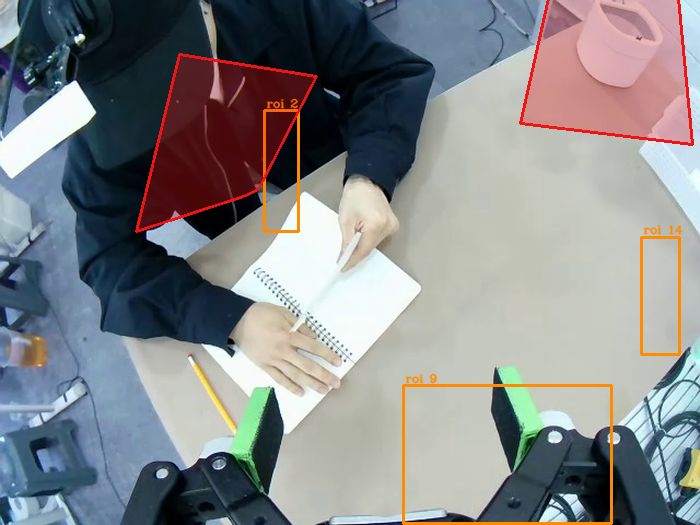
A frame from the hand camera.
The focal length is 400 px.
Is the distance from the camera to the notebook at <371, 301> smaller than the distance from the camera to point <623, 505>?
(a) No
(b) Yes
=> a
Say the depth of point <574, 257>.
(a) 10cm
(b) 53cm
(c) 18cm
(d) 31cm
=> b
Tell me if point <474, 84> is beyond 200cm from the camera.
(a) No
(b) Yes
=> a
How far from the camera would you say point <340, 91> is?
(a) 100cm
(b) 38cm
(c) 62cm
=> c
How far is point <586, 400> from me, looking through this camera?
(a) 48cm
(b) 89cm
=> a
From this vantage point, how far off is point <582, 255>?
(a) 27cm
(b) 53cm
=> b
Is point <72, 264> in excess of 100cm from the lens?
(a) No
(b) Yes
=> b
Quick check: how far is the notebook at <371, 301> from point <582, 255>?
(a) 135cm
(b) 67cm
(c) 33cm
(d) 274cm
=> c
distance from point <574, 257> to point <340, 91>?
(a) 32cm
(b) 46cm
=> b
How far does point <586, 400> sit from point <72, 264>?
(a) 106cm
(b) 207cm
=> b
